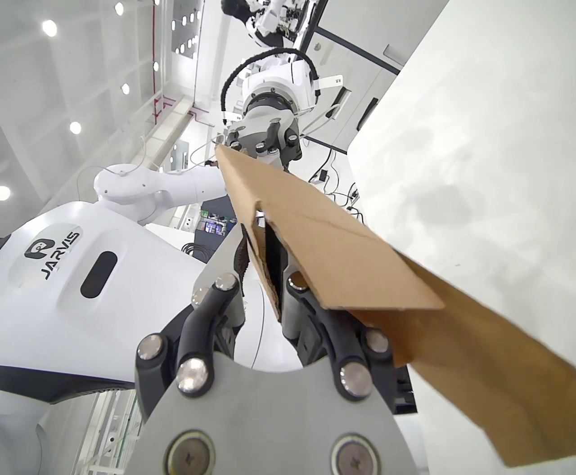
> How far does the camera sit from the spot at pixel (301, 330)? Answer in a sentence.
Its depth is about 0.081 metres.
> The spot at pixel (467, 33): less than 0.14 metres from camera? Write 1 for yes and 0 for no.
0
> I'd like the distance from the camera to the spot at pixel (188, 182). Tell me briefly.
About 0.508 metres from the camera.
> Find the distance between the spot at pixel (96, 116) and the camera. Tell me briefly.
Close to 4.684 metres.
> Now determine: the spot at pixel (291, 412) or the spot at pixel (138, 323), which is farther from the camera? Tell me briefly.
the spot at pixel (138, 323)
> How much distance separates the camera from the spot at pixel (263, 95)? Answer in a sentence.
I'd say 0.250 metres.
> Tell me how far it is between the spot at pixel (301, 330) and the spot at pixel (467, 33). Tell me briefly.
Roughly 0.568 metres in a straight line.
